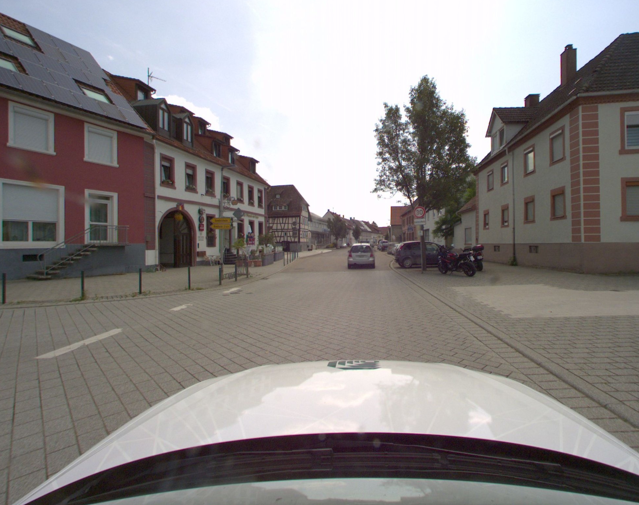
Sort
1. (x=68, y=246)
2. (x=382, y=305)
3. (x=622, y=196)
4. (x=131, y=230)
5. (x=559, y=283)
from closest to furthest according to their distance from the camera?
(x=382, y=305) → (x=559, y=283) → (x=622, y=196) → (x=68, y=246) → (x=131, y=230)

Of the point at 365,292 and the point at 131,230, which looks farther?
the point at 131,230

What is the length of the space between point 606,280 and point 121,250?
20807 millimetres

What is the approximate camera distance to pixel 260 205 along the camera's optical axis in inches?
1321

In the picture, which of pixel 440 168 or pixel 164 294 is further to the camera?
pixel 440 168

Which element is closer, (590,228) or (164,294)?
(164,294)

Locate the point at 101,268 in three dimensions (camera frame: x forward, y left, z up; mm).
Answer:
(16199, 10253, -720)

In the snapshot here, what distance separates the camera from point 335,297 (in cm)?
914

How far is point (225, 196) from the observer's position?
26.9 metres

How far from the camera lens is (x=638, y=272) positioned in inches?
445

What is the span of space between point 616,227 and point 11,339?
1799 cm

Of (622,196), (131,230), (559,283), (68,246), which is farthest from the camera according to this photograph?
(131,230)

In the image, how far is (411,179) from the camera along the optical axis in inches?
645

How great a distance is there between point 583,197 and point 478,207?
12432 mm

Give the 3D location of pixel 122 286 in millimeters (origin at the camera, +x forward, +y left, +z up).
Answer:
(12869, 7371, -1233)

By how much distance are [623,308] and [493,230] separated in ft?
52.9

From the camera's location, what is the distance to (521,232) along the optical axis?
17024 millimetres

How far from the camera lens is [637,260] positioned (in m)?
11.3

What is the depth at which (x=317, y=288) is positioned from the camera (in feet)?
37.9

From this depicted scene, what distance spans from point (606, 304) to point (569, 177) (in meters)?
8.60

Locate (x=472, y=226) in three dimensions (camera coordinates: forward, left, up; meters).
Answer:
(25.37, -12.88, 2.15)

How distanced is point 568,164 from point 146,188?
2152 centimetres

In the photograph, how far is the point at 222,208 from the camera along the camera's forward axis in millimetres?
26355
